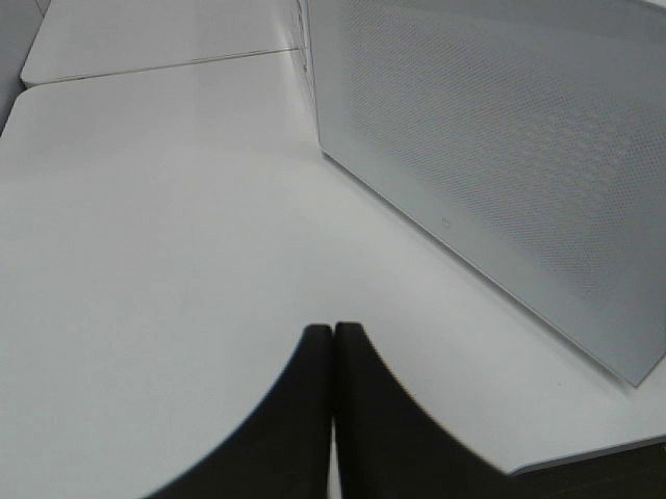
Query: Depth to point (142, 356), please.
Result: Approx. 40cm.
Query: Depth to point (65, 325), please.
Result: Approx. 42cm.
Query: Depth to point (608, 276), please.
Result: Approx. 31cm.
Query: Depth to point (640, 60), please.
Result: Approx. 23cm.
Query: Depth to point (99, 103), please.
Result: Approx. 64cm.
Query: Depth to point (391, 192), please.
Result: Approx. 47cm.
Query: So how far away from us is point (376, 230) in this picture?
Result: Approx. 47cm.
